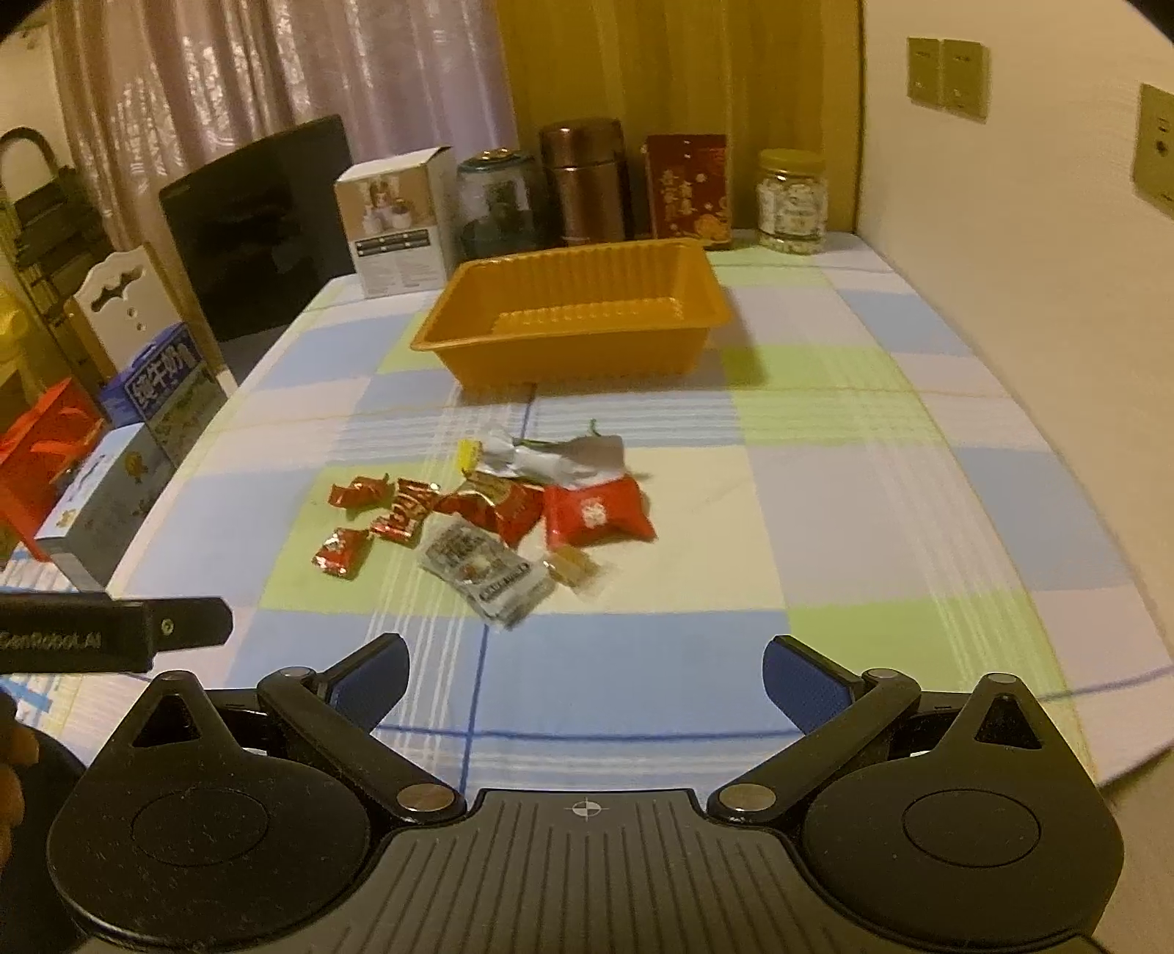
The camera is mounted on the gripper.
When the larger red packet at column 595, row 512 is moved over to the red box at column 690, row 188, does it end up farther from the camera or closer to it? -> Farther.
The red box at column 690, row 188 doesn't move. Which direction in the frame, up or down, does the larger red packet at column 595, row 512 have to travel to reach it? -> Up.
Assuming the camera doesn't move, which way should the white box at column 395, row 220 be pushed sideways so it sits in the horizontal centre of the image? -> Right.
Does the white box at column 395, row 220 have to move farther from or closer to the camera to get to the crumpled silver wrapper? -> Closer.
As the image shows it, is the white box at column 395, row 220 left or right of the larger red packet at column 595, row 512? -> Left.
Quick one: the silver bar packet at column 483, row 569 narrower than 2.9 centimetres? (Y/N) -> N.
In camera-relative terms, what left/right, up/down and forward/back movement carries the brown canister at column 587, row 183 to the position of the white box at column 395, row 220? Answer in cm. Round it. -> Left by 25 centimetres, down by 4 centimetres, forward by 0 centimetres.
For the white box at column 395, row 220 to end up at the red box at column 690, row 188, does it shift right or left? -> Right.
